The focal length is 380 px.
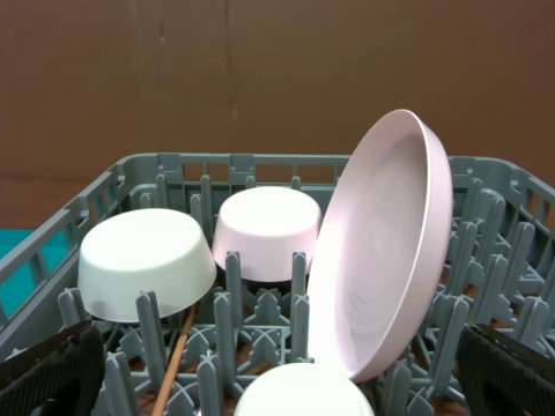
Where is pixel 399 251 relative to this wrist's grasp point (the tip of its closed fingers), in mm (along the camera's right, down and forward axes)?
(81, -5, 156)

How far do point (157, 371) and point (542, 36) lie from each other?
0.61m

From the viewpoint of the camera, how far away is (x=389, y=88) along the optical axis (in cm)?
54.4

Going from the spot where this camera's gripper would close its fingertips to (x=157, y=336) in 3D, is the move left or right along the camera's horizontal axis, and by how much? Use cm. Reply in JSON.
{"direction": "left", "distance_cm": 8.4}

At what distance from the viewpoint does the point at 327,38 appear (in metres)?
0.53

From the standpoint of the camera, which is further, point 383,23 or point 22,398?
point 383,23

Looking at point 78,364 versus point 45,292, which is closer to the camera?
point 78,364

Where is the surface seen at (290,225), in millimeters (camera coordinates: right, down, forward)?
(12, 16, 337)

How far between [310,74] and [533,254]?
1.200 ft

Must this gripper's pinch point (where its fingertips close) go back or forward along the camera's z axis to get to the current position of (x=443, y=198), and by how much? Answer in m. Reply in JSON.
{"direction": "forward", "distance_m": 0.078}

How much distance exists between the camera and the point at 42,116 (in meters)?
0.62

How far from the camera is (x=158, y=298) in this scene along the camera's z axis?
28.7 centimetres

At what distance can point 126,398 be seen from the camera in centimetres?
21.4

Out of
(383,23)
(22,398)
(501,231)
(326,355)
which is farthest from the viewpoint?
(383,23)

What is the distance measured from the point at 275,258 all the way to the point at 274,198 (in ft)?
0.24

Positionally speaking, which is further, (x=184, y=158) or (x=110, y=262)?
(x=184, y=158)

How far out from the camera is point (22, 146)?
0.65 meters

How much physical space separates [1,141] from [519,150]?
852mm

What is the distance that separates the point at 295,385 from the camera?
0.16 meters

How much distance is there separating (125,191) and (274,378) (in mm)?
355

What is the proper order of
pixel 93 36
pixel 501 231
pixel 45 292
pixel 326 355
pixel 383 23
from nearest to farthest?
pixel 326 355 < pixel 45 292 < pixel 501 231 < pixel 383 23 < pixel 93 36

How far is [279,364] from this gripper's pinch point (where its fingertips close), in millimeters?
216

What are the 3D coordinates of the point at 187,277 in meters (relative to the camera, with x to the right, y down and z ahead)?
(-0.071, 0.056, 0.300)

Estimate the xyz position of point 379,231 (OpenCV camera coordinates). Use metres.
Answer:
(0.078, 0.018, 0.286)

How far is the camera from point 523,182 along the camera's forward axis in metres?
0.42

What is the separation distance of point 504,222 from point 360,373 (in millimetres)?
359

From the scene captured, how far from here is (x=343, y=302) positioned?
12.02 inches
